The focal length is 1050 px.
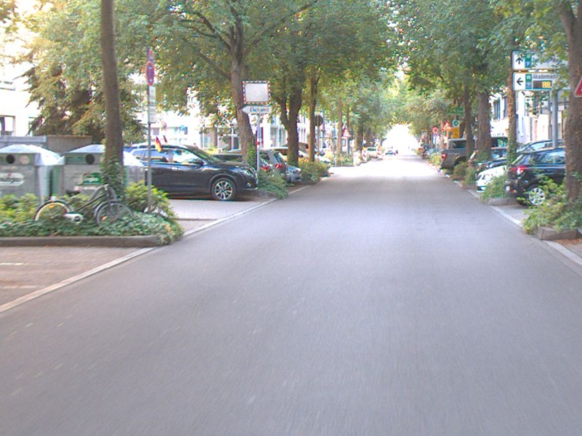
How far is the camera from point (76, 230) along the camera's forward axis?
60.8ft

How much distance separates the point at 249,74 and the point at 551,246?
68.6 ft

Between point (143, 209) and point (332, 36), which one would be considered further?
point (332, 36)

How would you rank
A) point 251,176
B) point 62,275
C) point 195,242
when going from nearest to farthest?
point 62,275
point 195,242
point 251,176

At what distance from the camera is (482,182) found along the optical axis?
32.9 m

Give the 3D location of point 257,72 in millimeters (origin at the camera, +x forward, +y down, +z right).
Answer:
(39282, -5182, -1257)

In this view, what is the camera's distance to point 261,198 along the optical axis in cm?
3451

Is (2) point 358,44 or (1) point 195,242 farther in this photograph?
(2) point 358,44

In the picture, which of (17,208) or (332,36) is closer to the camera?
(17,208)

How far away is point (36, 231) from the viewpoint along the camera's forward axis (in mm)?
18618

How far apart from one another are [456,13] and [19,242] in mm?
15054

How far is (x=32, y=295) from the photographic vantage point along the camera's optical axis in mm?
12733

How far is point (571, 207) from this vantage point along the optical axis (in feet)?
58.2

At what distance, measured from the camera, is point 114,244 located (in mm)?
18020

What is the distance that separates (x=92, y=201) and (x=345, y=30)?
984 inches

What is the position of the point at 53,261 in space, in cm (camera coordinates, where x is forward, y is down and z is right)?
(1636, 60, -353)

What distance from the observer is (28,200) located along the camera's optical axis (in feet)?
62.6

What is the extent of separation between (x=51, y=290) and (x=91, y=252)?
4446 millimetres

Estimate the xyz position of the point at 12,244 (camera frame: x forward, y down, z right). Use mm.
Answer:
(18196, 389, -4575)

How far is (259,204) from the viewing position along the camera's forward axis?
31306 mm

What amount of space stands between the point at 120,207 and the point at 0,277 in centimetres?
451

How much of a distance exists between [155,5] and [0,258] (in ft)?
47.1

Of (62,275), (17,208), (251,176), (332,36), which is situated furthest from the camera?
(332,36)
